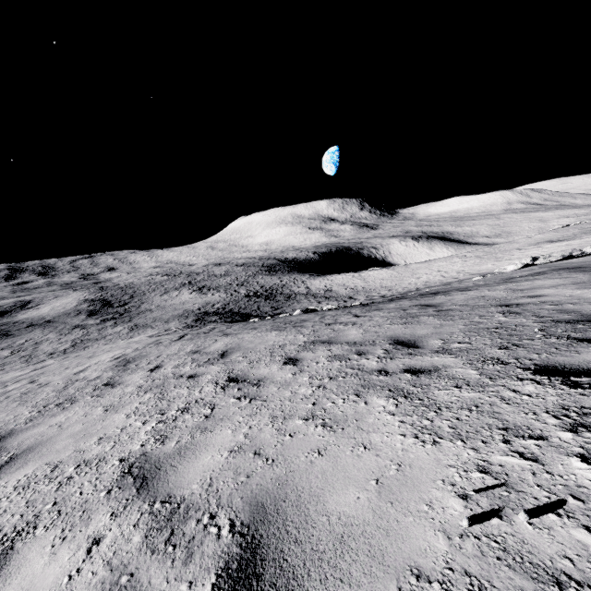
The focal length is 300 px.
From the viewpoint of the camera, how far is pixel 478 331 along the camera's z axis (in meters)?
4.62

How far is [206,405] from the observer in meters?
4.05

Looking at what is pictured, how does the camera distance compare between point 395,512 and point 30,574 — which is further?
point 30,574

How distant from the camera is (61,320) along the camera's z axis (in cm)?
4756

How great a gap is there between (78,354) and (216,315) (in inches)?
671

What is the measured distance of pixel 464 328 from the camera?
5008 mm

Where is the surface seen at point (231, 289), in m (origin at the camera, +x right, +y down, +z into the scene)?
(-13.37, -1.25, 61.56)

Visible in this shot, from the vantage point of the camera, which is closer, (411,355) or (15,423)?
(411,355)

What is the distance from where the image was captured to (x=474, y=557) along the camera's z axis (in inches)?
52.7

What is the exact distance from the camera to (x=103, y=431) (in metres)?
4.06

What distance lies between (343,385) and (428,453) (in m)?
1.69

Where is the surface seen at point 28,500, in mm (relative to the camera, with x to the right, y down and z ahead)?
(-2530, 1945, 2797)

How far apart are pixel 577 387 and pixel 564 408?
0.40 m

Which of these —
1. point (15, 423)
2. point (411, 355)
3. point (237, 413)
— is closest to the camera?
point (237, 413)

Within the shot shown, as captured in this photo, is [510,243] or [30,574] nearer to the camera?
[30,574]

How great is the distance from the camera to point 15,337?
123ft

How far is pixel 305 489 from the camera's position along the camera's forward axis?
204 centimetres

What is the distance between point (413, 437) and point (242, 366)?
12.8 feet

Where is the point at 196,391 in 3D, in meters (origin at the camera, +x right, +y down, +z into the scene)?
(-1.60, 1.55, 4.76)

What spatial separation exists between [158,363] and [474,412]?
775 cm

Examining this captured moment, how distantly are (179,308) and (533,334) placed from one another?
48.3 m

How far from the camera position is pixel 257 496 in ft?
6.86

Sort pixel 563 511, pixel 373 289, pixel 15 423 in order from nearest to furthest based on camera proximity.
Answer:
pixel 563 511 < pixel 15 423 < pixel 373 289
